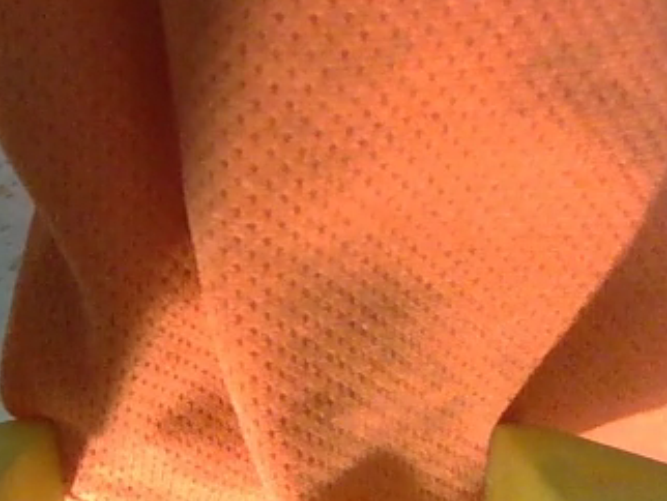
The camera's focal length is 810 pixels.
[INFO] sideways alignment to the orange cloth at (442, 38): right: 0.6 inches
